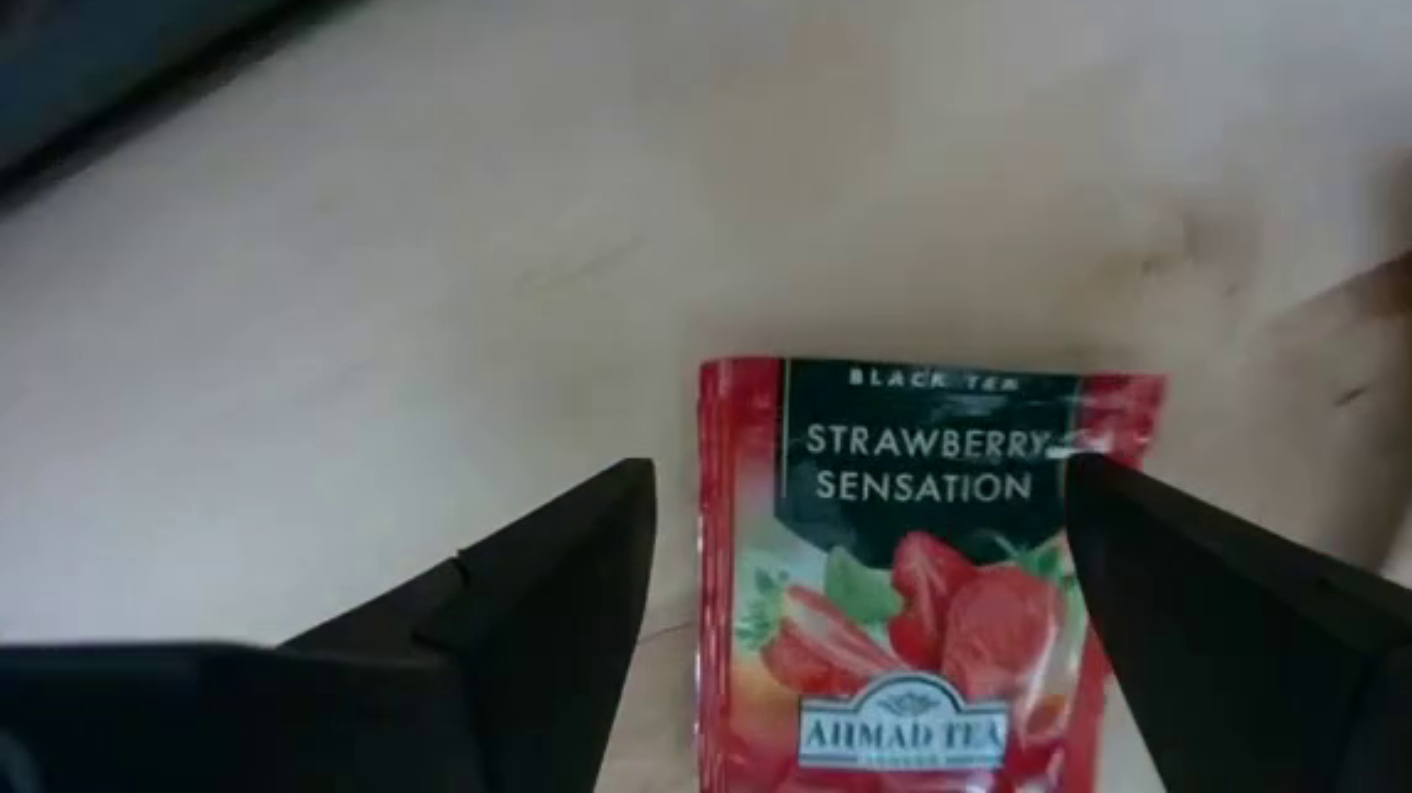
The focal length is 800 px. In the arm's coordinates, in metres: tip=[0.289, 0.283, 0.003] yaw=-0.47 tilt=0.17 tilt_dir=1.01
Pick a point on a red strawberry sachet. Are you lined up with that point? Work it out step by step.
Red strawberry sachet: pixel (917, 560)
Going straight down, the gripper lands at: (864, 487)
Gap right in the picture ≈ 0.008 m
Gap up in the picture ≈ -0.012 m
Picture right, in the arm's axes = (cos(yaw), sin(yaw)) = (cos(-0.47), sin(-0.47)) = (0.892, -0.453)
Picture up, in the arm's axes = (-sin(yaw), cos(yaw)) = (0.453, 0.892)
Move = gap right · picture right + gap up · picture up = 0.008 · (0.892, -0.453) + (-0.012) · (0.453, 0.892) = (0.002, -0.014) m
Target = tip + move = (0.289, 0.283) + (0.002, -0.014) = (0.291, 0.269) m
Distance to move = √(0.002² + (-0.014)²) = 0.014 m
Lined up (within 0.02 m)? 0.014 < 0.02, so yes
